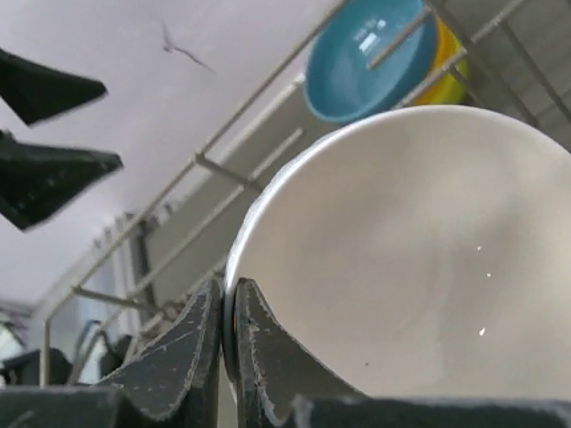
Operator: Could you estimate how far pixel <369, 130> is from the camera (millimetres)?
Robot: About 147 mm from the camera.
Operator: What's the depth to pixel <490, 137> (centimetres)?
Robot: It's about 15.2 cm away.
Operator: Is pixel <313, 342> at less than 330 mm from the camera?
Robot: Yes
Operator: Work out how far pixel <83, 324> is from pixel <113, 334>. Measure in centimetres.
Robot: It's about 9.0 cm.
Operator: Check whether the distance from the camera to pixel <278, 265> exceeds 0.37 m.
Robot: No
